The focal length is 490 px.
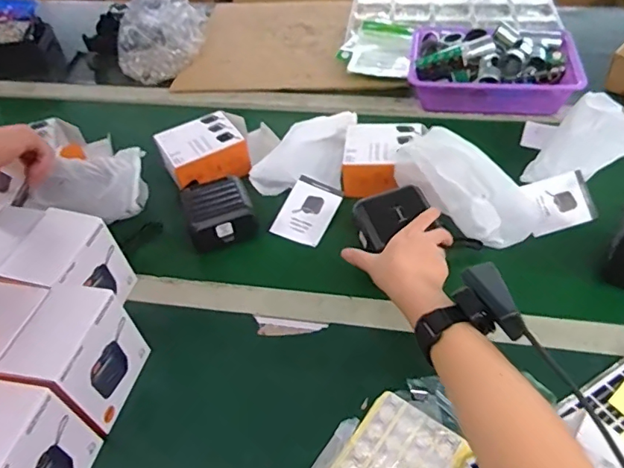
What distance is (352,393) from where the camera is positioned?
502 mm

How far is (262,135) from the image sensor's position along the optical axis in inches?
33.88

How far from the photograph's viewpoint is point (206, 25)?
110.9 cm

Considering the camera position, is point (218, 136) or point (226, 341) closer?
point (226, 341)

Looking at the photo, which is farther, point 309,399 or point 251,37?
point 251,37

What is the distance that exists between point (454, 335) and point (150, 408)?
328 millimetres

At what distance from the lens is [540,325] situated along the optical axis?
0.533 metres

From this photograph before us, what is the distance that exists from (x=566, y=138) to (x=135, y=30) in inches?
33.99

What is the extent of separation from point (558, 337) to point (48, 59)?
3.765ft

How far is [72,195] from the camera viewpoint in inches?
28.16

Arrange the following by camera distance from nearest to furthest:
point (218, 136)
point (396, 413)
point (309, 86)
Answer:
point (396, 413), point (218, 136), point (309, 86)

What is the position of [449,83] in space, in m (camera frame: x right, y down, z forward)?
(0.226, -0.246, 0.791)

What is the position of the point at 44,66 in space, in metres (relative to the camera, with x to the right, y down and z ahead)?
(-0.586, -0.368, 1.121)

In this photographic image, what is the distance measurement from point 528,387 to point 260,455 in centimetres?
26.5

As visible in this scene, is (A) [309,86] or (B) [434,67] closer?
(B) [434,67]

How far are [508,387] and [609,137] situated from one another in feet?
1.557

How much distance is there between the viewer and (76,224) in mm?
565

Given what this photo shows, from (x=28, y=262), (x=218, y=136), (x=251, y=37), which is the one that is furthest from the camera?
(x=251, y=37)

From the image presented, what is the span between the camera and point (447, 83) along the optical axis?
79.3 centimetres

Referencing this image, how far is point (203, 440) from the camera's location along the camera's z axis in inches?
19.37

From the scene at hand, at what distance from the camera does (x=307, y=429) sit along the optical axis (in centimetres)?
48.2

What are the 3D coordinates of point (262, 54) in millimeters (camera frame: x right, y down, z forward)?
(-103, -376, 1035)

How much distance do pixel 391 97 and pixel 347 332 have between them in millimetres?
510
